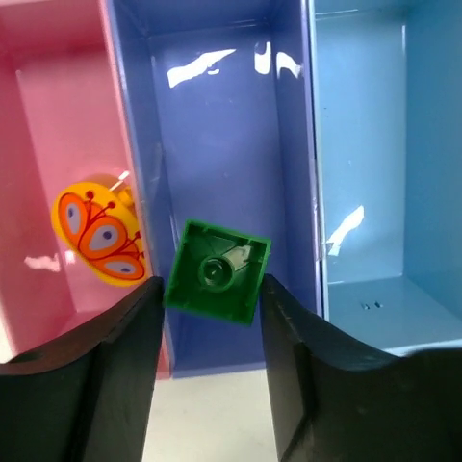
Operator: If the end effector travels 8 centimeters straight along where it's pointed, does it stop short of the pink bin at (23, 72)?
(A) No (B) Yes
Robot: B
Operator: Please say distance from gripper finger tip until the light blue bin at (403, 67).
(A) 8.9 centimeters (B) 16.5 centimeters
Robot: B
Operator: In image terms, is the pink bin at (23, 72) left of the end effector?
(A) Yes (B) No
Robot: A
